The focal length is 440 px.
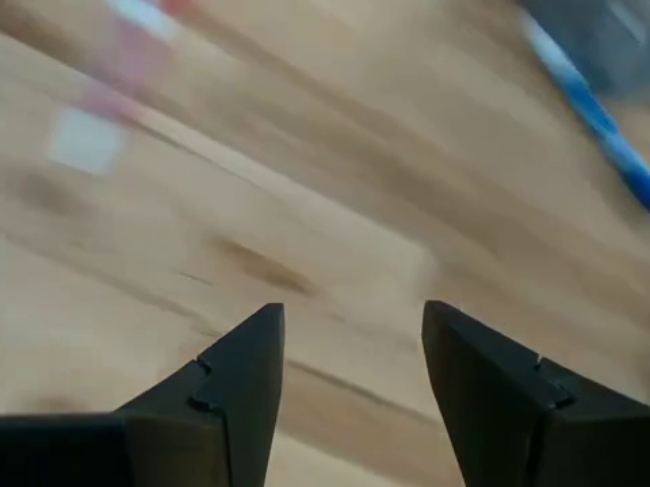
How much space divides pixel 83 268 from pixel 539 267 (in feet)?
0.85

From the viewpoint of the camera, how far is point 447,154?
0.25 meters

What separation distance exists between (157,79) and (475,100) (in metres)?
0.17

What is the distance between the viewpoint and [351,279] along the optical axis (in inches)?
9.81

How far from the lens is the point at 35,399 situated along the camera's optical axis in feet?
0.77

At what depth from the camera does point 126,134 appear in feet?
0.75

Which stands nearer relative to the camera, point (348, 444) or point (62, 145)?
point (62, 145)

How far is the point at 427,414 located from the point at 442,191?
0.13m

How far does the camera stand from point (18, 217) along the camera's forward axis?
0.741ft

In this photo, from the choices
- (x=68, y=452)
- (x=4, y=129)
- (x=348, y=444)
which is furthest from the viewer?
(x=348, y=444)

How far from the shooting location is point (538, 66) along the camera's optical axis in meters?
0.25

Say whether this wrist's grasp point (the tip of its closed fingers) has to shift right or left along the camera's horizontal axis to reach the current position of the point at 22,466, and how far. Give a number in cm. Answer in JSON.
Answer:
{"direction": "left", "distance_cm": 3.3}

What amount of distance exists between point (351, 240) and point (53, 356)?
17.6cm

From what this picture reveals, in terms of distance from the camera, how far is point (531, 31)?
24.5 centimetres

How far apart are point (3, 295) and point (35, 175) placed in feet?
0.22

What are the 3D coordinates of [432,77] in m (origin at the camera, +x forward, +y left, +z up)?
(0.244, -0.059, 0.092)

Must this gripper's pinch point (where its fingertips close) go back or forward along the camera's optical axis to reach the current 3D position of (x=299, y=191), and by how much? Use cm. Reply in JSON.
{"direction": "forward", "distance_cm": 13.2}

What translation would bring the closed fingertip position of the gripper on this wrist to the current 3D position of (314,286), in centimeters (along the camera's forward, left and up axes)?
(13.8, 1.4, -0.5)

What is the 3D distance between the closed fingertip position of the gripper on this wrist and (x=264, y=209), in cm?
14.2

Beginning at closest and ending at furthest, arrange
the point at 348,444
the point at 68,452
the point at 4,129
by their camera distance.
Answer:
the point at 68,452, the point at 4,129, the point at 348,444

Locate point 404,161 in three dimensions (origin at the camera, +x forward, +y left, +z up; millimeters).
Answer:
(246, -44, 46)

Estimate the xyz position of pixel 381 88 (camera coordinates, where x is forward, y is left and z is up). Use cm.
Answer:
(24.1, -3.1, 8.5)

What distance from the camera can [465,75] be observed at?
0.25 meters

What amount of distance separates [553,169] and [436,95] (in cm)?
8.2

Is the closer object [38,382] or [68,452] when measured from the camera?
[68,452]

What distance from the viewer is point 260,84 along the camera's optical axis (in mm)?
234

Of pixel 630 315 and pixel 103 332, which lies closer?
pixel 103 332
